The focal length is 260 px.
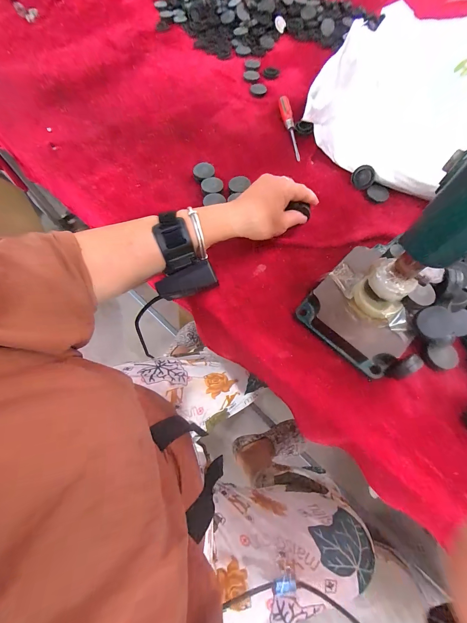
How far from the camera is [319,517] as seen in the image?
14.37 inches

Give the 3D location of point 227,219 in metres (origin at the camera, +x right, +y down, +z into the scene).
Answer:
(-0.007, -0.108, 0.301)

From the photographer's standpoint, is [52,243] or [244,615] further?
[244,615]

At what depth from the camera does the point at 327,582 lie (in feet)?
1.06

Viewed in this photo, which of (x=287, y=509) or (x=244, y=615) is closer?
(x=244, y=615)

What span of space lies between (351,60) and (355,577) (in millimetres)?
667

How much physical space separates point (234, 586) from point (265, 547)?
0.180 feet

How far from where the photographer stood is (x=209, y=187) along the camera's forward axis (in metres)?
0.39

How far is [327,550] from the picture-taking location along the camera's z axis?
0.34m

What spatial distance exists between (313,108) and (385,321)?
0.35 meters

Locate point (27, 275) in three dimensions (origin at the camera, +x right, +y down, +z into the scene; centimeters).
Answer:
(-17.0, -3.0, 21.2)

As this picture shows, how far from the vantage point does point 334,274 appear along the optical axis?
0.30m

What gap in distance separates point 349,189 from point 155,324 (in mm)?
988

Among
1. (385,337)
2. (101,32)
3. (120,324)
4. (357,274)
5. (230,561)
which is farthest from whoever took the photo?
(120,324)

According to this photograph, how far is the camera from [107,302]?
1.14 m

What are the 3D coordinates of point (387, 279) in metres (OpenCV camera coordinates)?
(0.148, -0.031, 0.247)

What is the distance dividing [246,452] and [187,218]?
0.65 meters

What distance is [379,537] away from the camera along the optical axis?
26.67 inches

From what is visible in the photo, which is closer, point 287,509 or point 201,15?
point 287,509

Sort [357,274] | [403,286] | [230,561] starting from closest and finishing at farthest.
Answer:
1. [403,286]
2. [357,274]
3. [230,561]

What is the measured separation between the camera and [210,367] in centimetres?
46.4

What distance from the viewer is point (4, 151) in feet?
2.45
